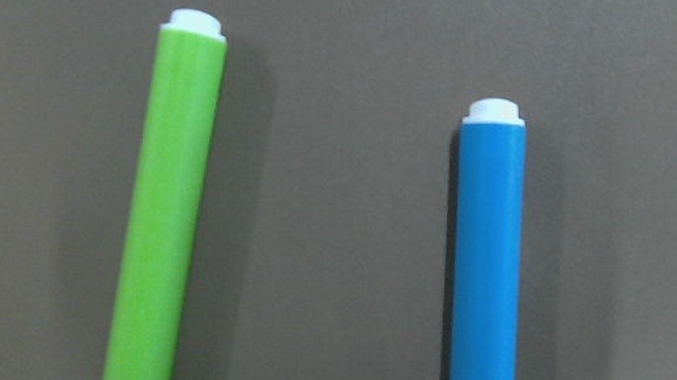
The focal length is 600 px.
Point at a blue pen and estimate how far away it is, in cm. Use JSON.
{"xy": [490, 285], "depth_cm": 14.2}
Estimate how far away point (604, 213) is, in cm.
15.6
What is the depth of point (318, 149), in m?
0.15
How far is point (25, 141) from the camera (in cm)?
15.2
